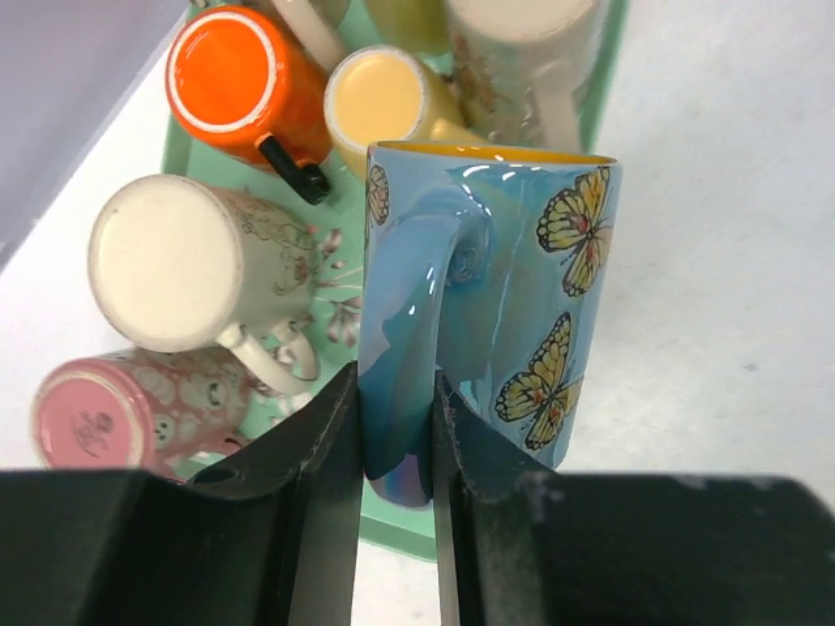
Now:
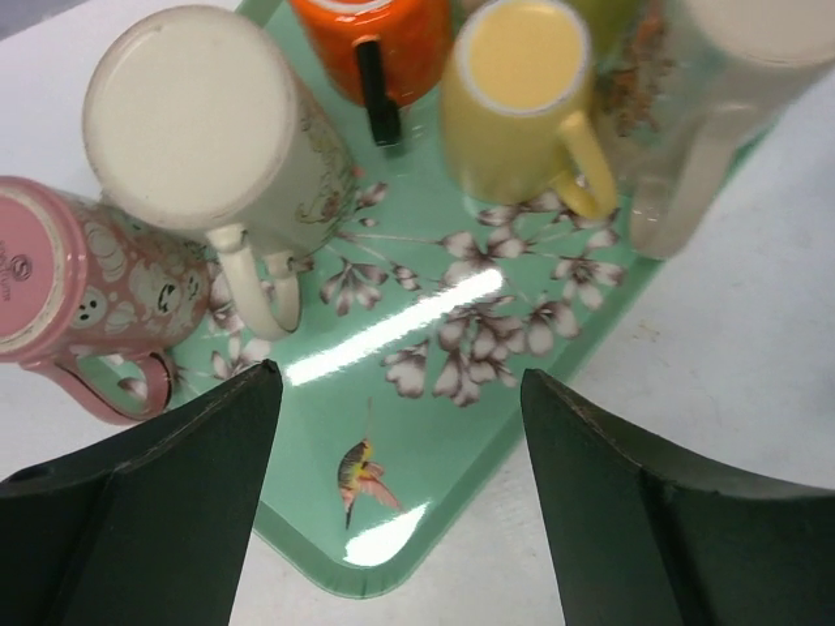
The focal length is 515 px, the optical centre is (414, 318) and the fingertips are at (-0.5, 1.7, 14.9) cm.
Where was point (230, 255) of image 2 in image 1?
[240, 347]
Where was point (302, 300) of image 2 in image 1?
[315, 349]
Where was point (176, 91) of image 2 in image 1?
[148, 250]
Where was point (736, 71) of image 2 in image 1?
[527, 48]
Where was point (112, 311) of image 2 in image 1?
[180, 423]
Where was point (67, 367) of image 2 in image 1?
[169, 477]
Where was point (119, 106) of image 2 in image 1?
[115, 279]
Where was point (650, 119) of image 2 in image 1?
[499, 96]
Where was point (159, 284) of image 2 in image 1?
[204, 388]
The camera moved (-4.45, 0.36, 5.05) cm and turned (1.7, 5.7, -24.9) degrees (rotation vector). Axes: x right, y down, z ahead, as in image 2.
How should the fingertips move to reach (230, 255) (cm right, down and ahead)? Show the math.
In image 1: (240, 347)
Lens distortion: small
Corrected for the turn = (240, 347) rotated by (-1.7, -5.7, 24.9) degrees = (183, 273)
Shift in x = 183 - 230 = -47 px
Pixels from centre = 183 - 414 = -231 px
Depth = (focal length * move right - pixels from centre * move ahead) / shift = (515 * (-4.45) - (-231) * 5.05) / (-47) = (-2291.75 - (-1166.55)) / (-47) = -1125.2 / (-47) = 23.9 cm
Right of the camera = (x - centre x) * depth / focal length = (230 - 414) * 23.9 / 515 = -8.5 cm
Down from the camera = (y - centre y) * depth / focal length = (255 - 318) * 23.9 / 515 = -2.9 cm
From the fingertips = (right, down, depth) - fingertips = (-8.5, -2.9, 23.9) - (-0.5, 1.7, 14.9) = (-8.0, -4.6, 9.0) cm
Would the fingertips close on that exact spot? no
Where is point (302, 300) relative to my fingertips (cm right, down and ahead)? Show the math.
In image 1: (315, 349)
Lens distortion: small
Corrected for the turn = (315, 349) rotated by (-1.7, -5.7, 24.9) degrees = (255, 308)
Shift in x = 255 - 302 = -47 px
Pixels from centre = 255 - 414 = -159 px
Depth = (focal length * move right - pixels from centre * move ahead) / shift = (515 * (-4.45) - (-159) * 5.05) / (-47) = (-2291.75 - (-802.95)) / (-47) = -1488.8 / (-47) = 31.7 cm
Right of the camera = (x - centre x) * depth / focal length = (302 - 414) * 31.7 / 515 = -6.9 cm
Down from the camera = (y - centre y) * depth / focal length = (300 - 318) * 31.7 / 515 = -1.1 cm
From the fingertips = (right, down, depth) - fingertips = (-6.9, -1.1, 31.7) - (-0.5, 1.7, 14.9) = (-6.4, -2.8, 16.8) cm
Would the fingertips close on that exact spot? no
